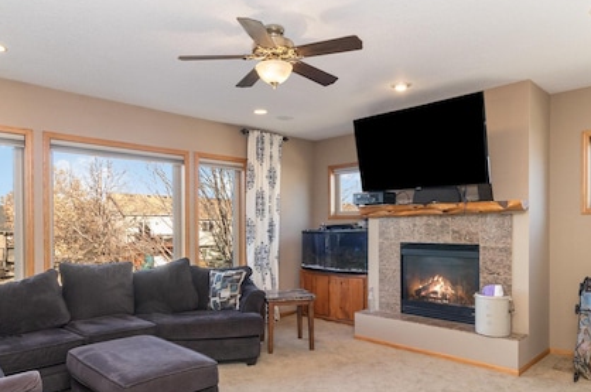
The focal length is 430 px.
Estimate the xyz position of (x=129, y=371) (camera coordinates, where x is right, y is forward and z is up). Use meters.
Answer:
(-0.97, 2.37, -1.02)

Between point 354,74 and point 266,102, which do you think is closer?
point 354,74

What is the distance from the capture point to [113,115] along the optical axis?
14.6 feet

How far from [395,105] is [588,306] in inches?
103

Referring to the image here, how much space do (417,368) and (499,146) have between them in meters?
2.19

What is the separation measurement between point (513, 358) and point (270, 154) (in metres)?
3.66

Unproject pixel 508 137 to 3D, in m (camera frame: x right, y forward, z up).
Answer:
(1.95, 4.06, 0.52)

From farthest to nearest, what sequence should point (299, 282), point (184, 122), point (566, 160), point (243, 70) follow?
point (299, 282), point (184, 122), point (566, 160), point (243, 70)

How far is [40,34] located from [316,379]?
3.26 m

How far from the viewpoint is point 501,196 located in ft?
13.4

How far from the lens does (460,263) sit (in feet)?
14.5

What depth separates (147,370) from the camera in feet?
7.85

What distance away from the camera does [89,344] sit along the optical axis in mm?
3122

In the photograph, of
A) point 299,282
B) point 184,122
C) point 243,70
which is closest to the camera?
point 243,70

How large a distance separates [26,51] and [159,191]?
2.04 metres

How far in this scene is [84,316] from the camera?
11.9 ft

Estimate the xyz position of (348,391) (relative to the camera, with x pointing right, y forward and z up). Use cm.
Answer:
(41, 324, -153)

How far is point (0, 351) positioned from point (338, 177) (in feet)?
15.2

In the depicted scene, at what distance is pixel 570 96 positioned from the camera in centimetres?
430

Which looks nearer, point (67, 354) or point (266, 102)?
point (67, 354)

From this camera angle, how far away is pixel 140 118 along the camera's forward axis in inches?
183

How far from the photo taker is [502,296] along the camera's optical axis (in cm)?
388

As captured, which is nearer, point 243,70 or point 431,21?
point 431,21
